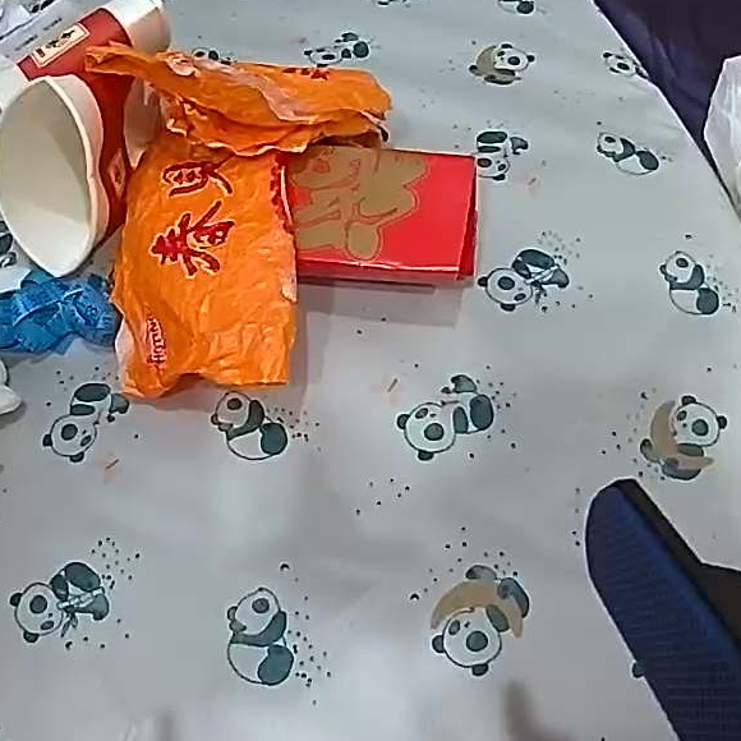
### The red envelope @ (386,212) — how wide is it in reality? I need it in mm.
70

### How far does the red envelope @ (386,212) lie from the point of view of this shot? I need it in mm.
292

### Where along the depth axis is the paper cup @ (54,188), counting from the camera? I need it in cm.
31.5

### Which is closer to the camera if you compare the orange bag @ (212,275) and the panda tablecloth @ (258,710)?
panda tablecloth

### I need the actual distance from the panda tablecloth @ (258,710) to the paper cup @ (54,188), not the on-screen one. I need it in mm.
214

